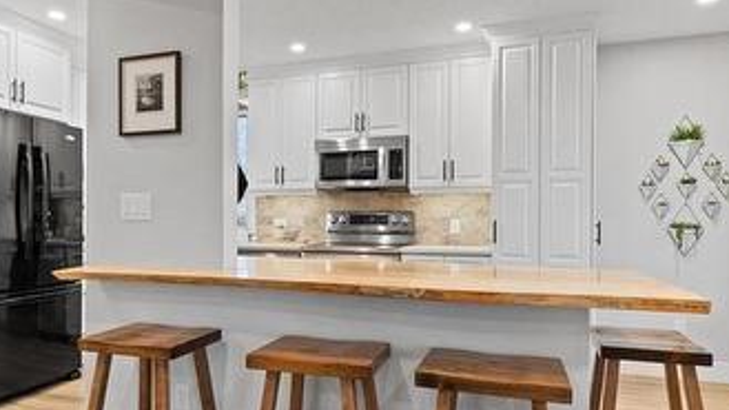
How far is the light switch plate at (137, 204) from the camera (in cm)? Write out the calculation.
Endpoints: (119, 206), (152, 206)
True size ≈ 14.8 cm
Size in the image = 152 − 119 = 33 px
Focal length ≈ 560 px
Depth = focal length × true size / size in the image = 560 × 14.8 / 33 = 251.2 cm
